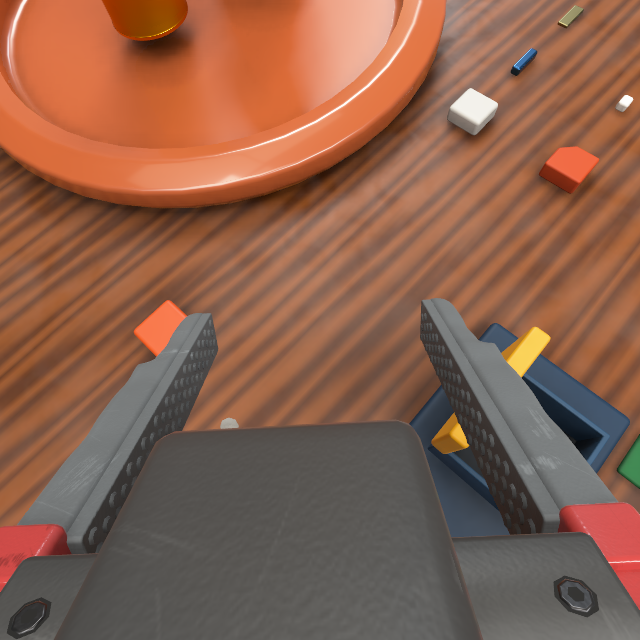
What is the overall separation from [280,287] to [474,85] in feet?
0.839

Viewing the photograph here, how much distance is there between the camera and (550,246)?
1.041 feet

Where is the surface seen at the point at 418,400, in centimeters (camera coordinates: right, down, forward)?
(6.5, 5.3, 28.2)

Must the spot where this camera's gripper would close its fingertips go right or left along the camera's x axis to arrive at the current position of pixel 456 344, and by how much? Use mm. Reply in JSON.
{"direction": "right", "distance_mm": 43}

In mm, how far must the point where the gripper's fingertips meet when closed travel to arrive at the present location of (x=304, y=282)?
152

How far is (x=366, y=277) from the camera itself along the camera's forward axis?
31.6 centimetres

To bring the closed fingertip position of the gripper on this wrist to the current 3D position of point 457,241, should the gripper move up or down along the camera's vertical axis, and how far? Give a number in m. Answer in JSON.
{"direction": "up", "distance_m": 0.062}

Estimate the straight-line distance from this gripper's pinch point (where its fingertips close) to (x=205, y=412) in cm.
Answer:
15.2

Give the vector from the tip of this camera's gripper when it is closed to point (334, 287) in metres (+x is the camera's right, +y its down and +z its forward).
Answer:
(0.012, -0.026, 0.146)

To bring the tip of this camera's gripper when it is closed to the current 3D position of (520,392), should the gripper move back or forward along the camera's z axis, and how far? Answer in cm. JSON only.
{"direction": "back", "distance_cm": 6.4}

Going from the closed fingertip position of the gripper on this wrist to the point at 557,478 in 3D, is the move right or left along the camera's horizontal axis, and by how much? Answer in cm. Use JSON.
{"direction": "right", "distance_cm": 4.6}

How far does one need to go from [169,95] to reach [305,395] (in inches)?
11.31

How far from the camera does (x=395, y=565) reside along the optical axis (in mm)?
33

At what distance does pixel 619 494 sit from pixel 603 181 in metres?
0.232

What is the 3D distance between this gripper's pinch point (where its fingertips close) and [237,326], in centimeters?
15.1

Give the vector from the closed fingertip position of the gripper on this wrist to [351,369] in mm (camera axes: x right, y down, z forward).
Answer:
(23, 32, 123)

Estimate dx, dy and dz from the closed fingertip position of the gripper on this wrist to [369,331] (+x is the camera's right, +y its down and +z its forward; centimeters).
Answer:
(3.6, 0.6, 13.2)

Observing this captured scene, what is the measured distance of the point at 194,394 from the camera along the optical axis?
141 millimetres

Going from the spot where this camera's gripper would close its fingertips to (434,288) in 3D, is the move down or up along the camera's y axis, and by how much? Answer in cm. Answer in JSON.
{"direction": "up", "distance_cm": 2.5}

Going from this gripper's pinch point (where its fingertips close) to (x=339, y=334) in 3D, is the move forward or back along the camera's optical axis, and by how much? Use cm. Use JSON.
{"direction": "forward", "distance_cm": 13.3}
